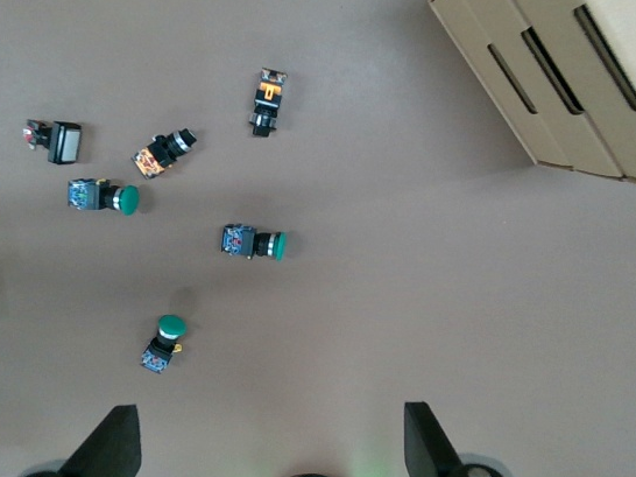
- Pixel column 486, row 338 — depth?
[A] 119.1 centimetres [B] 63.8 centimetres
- B
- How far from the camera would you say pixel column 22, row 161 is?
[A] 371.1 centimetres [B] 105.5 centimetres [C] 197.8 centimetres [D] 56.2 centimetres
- D
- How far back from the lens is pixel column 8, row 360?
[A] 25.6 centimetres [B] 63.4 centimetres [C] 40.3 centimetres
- B
